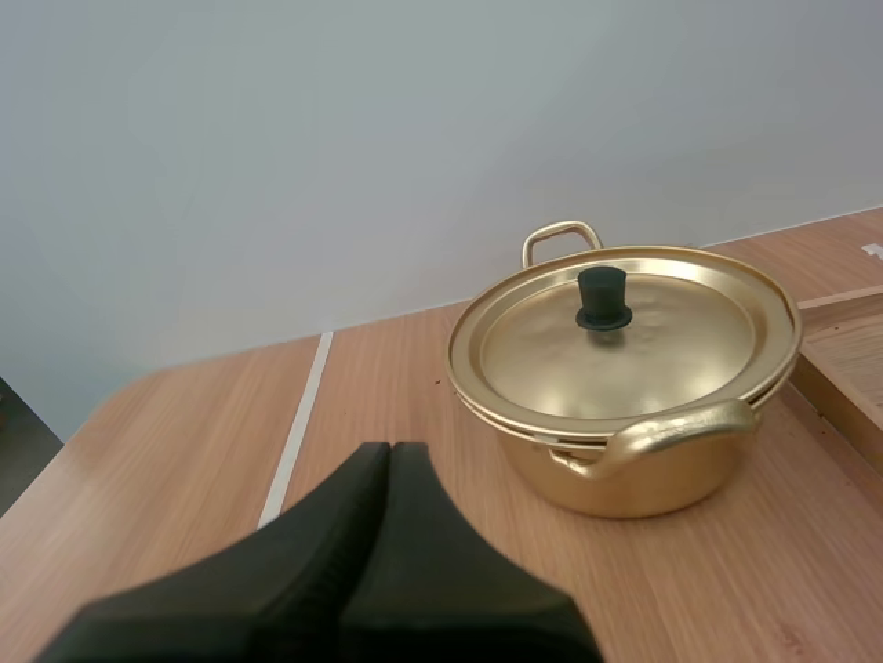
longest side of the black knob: 3 cm
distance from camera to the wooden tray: 27 cm
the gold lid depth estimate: 25 cm
